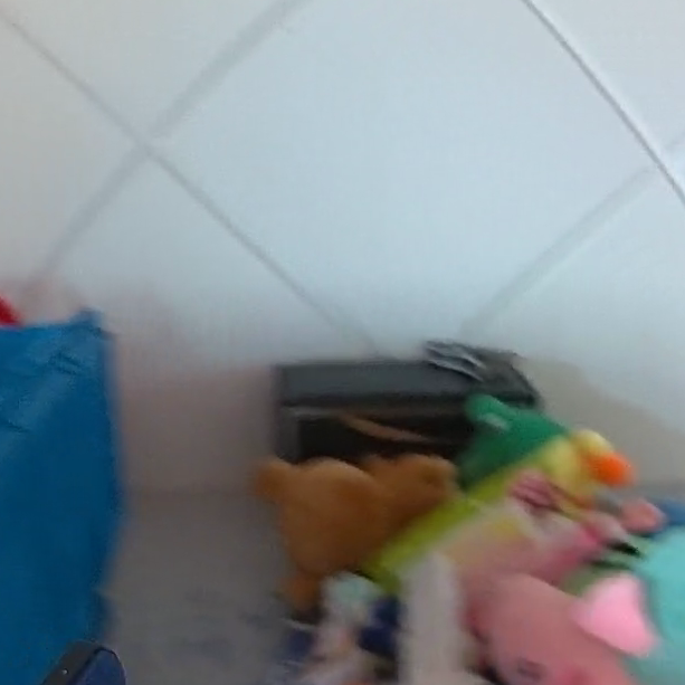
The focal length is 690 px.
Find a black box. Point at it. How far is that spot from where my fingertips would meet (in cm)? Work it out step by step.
Where the fingertips would meet: pixel (416, 634), depth ≈ 12.9 cm
Black box: pixel (333, 407), depth ≈ 68.5 cm
Forward = object depth - fingertip depth = 68.5 - 12.9 = 55.6 cm
Right of the fingertips ≈ -7.9 cm
Down from the fingertips ≈ -7.3 cm
Straight-line distance = √(forward² + right² + down²) = √(55.6² + (-7.9)² + (-7.3)²) = 56.6 cm
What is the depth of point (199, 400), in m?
0.795
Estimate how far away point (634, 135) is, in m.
0.720
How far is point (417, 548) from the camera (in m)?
0.568
